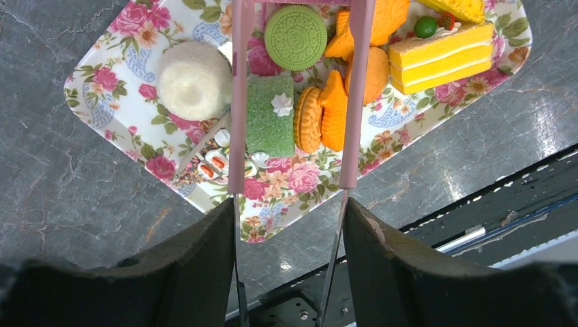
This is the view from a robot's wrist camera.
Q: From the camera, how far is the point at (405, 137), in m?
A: 0.253 meters.
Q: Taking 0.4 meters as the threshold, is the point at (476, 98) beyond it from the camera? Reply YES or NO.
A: NO.
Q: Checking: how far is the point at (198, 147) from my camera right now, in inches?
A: 9.4 inches.
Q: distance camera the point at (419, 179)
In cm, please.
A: 29.2 centimeters.
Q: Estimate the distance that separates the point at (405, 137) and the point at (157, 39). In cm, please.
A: 21.0 centimeters.
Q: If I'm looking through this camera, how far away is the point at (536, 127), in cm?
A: 26.9 centimeters.
